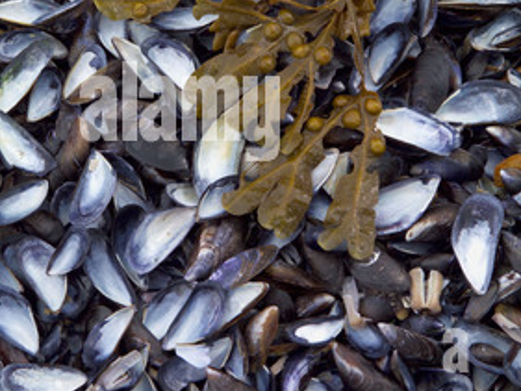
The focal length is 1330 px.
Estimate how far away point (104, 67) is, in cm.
75.5
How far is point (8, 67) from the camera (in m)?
0.76
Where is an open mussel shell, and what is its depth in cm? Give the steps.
Position in the image: (477, 238)
Opposite edges: (475, 290), (481, 193)
Apparent size = sqrt((481 - 475)^2 + (290 - 193)^2) = 97 px
True size: about 5.2 cm
Depth = focal length * true size / apparent size = 1330 * 5.2 / 97 = 71.3 cm
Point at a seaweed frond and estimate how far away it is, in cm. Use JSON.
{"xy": [284, 56], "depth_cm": 74.4}
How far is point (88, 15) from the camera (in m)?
0.77
